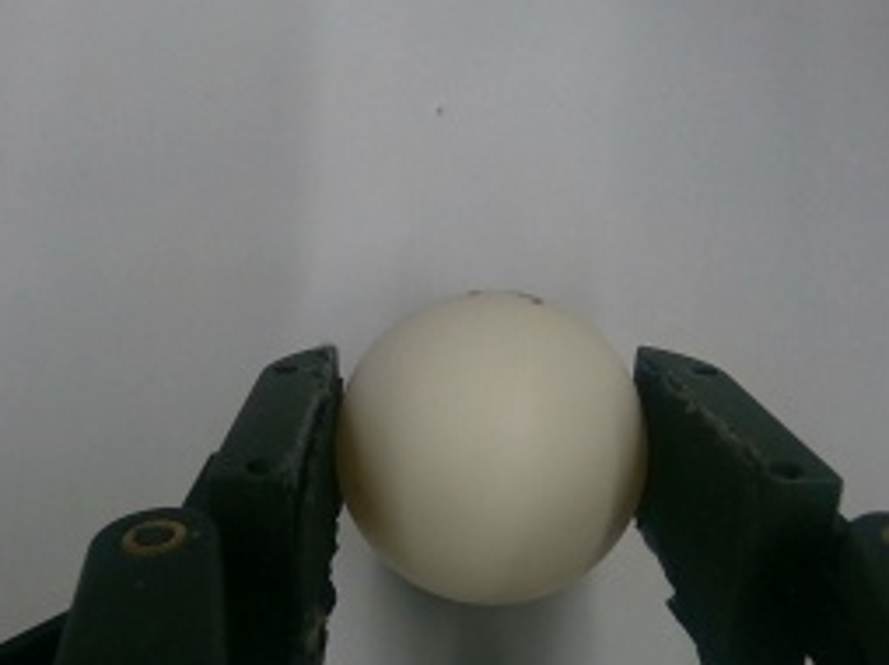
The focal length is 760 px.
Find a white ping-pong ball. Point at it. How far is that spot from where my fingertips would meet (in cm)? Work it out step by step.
Where the fingertips would meet: at (484, 411), depth ≈ 11.4 cm
White ping-pong ball: at (488, 418), depth ≈ 7.3 cm
Ahead = object depth - fingertip depth = 7.3 - 11.4 = -4.1 cm
Right of the fingertips ≈ -0.3 cm
Down from the fingertips ≈ -0.2 cm
Total distance = √(ahead² + right² + down²) = √((-4.1)² + (-0.3)² + (-0.2)²) = 4.1 cm
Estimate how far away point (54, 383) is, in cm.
13.5
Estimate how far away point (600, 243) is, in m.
0.132
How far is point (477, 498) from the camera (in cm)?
7.3
